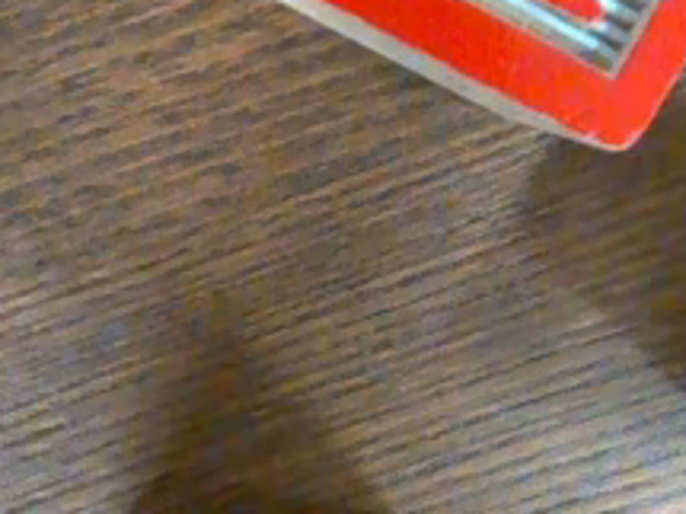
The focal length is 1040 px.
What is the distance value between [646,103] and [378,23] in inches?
0.69

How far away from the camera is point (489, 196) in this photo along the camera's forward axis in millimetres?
100

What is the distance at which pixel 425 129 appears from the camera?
98 mm

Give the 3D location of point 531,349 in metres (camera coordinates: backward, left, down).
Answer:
(-0.103, -0.018, 0.009)

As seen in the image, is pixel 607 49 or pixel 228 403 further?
pixel 228 403

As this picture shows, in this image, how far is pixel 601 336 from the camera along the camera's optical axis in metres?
0.10

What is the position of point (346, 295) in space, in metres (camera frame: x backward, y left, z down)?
(-0.101, 0.000, 0.004)

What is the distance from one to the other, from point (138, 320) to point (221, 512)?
22mm

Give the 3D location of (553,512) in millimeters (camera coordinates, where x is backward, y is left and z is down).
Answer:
(-107, -22, 26)

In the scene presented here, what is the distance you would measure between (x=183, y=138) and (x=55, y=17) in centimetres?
1.6

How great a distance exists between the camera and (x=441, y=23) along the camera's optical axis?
0.07 metres

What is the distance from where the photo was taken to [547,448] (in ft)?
0.35

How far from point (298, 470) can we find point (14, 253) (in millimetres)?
35

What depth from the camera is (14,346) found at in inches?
3.92

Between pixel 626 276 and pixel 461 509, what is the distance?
0.093 ft

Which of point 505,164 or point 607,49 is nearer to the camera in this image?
point 607,49

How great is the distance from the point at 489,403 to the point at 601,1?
0.158ft

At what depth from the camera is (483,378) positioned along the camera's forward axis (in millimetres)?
104

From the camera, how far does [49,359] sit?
100 millimetres

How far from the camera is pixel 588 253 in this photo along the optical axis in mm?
102
